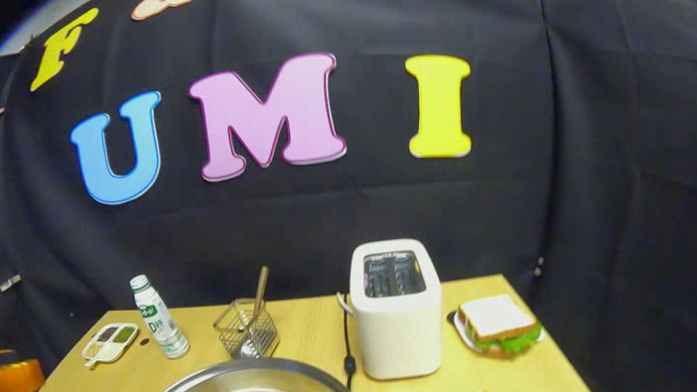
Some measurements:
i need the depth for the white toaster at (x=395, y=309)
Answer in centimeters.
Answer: 37.3 cm from the camera.
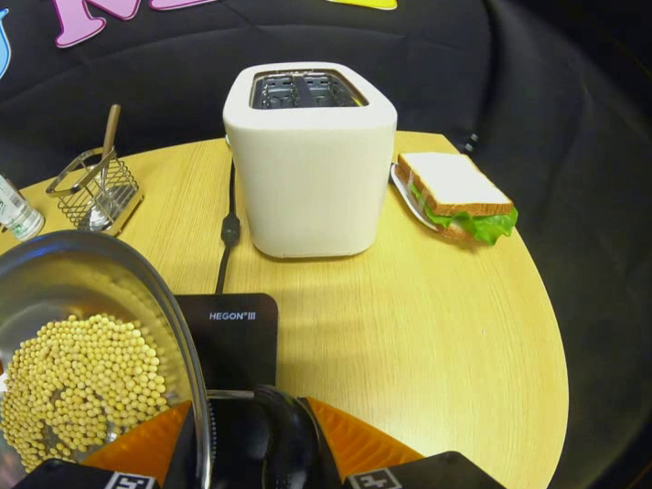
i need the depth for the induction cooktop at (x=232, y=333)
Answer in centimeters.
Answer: 18.4 cm from the camera.
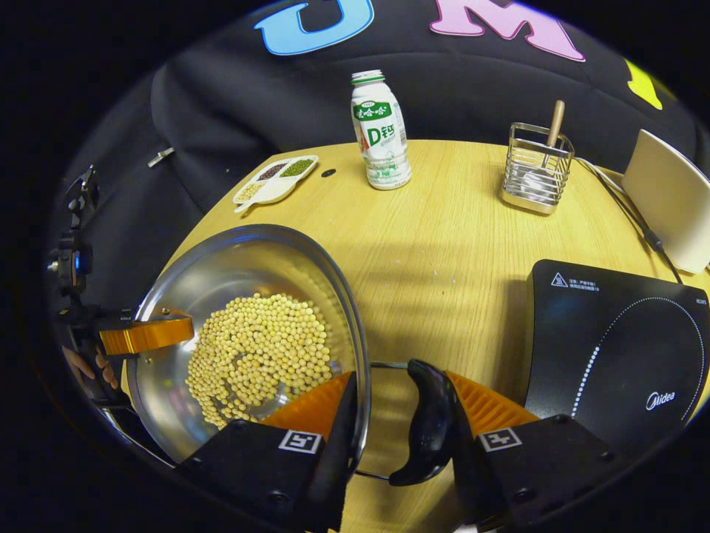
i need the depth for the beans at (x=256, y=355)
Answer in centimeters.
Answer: 20.0 cm from the camera.
